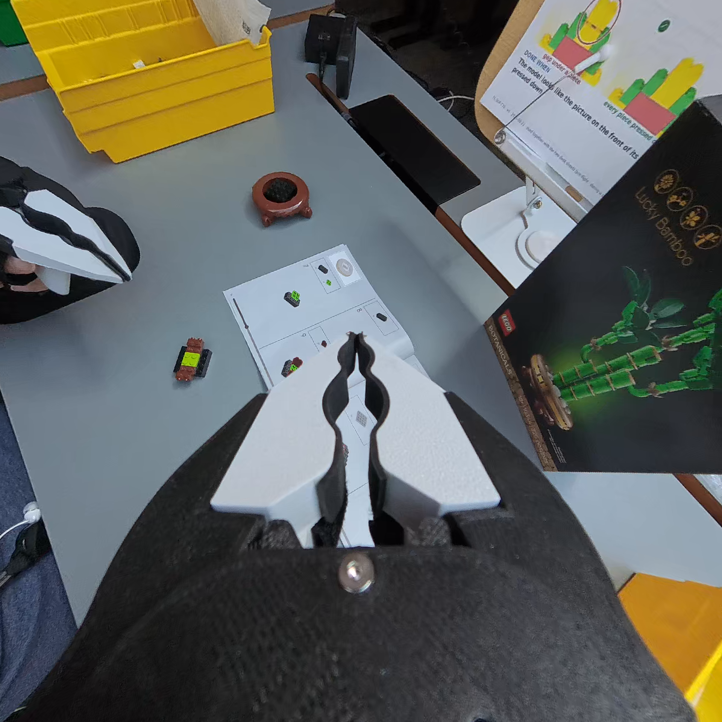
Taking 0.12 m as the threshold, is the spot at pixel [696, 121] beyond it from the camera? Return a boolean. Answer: true
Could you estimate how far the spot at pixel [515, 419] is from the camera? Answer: 36.1 cm
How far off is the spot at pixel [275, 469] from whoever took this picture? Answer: 7.2 cm
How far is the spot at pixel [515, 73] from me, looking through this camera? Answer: 30.3 cm
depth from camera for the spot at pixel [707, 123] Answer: 15.4 cm
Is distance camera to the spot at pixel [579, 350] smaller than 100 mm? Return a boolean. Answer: false
